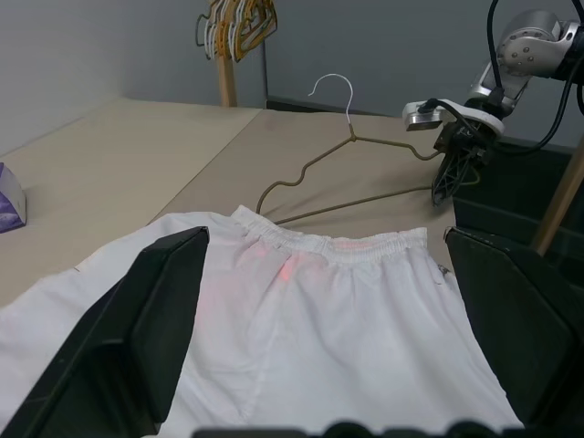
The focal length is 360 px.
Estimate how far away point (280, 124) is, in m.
0.734
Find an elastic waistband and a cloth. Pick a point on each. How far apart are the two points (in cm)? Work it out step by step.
Elastic waistband: at (339, 250), depth: about 38.9 cm
Cloth: at (319, 332), depth: about 30.1 cm
Offset in the image plane: about 6.8 cm
Depth offset = 38.9 - 30.1 = 8.8 cm
Distance = sqrt(offset in the image plane^2 + depth offset^2) = sqrt(6.8^2 + 8.8^2) = 11.1 cm
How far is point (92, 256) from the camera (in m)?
0.359
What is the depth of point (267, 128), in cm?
72.1
